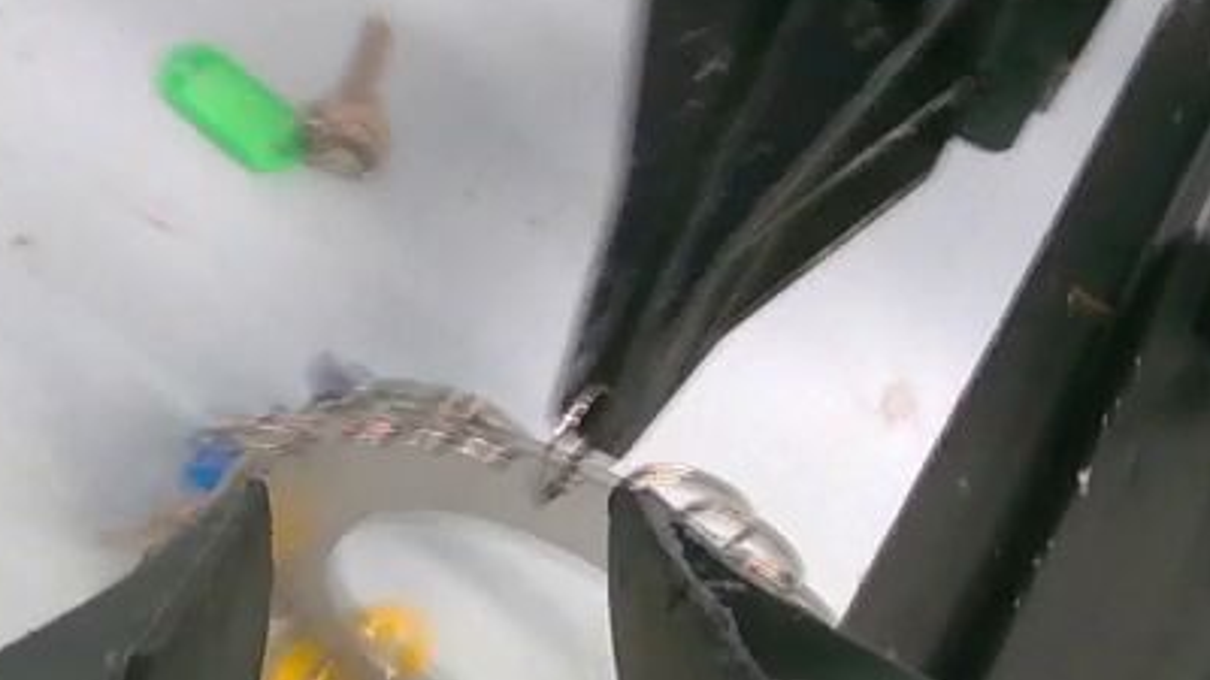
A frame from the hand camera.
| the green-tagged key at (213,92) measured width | 1 inch. |
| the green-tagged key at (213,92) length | 2 inches. |
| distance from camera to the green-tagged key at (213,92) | 13 inches. |
